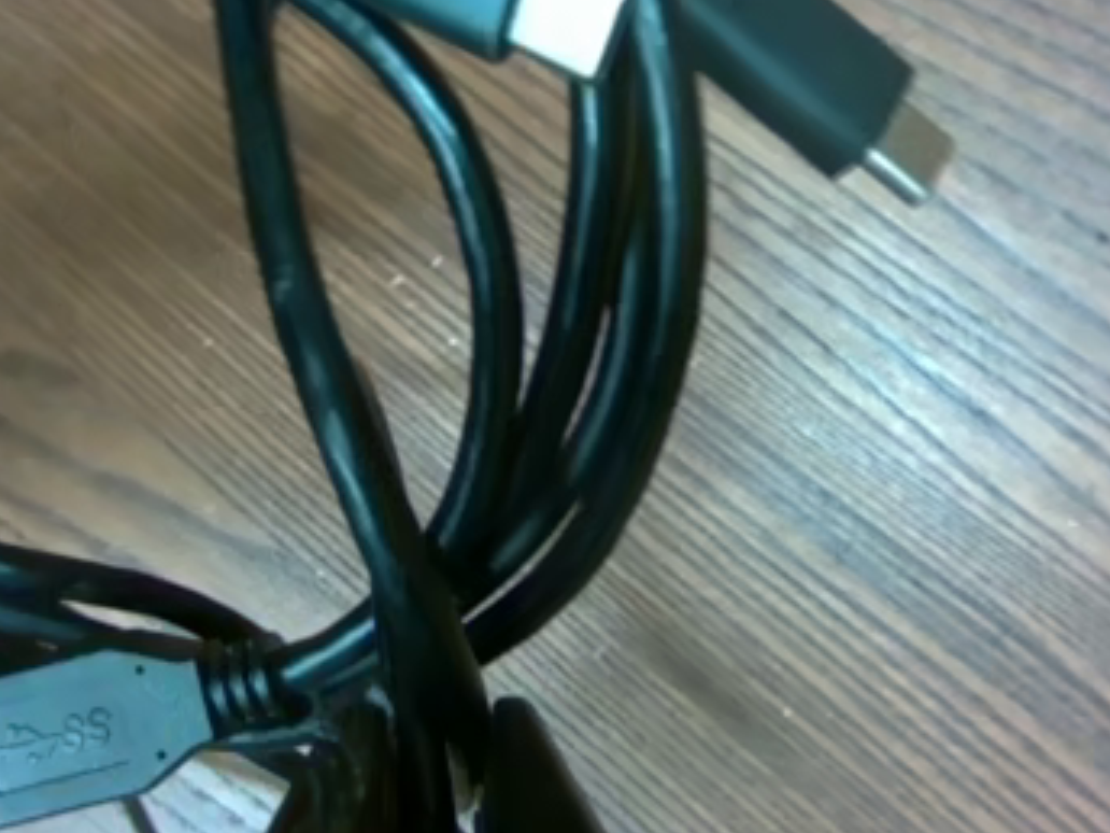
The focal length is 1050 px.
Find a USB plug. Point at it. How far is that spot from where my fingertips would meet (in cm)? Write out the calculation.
Where the fingertips would meet: at (463, 747), depth ≈ 9.5 cm
USB plug: at (46, 740), depth ≈ 11.0 cm
Ahead = object depth - fingertip depth = 11.0 - 9.5 = 1.5 cm
Right of the fingertips ≈ -4.4 cm
Down from the fingertips ≈ 0.5 cm
Distance = √(ahead² + right² + down²) = √(1.5² + (-4.4)² + 0.5²) = 4.7 cm
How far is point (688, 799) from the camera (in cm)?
23.3
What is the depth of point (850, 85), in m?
0.098
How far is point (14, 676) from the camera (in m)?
0.110
